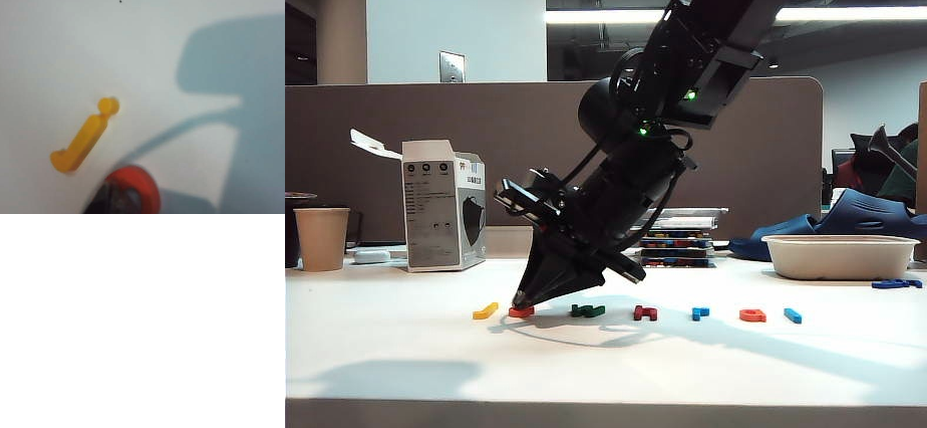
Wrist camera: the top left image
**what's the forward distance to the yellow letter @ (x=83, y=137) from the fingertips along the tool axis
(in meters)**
0.022 metres

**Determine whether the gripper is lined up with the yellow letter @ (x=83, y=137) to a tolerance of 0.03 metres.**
Yes

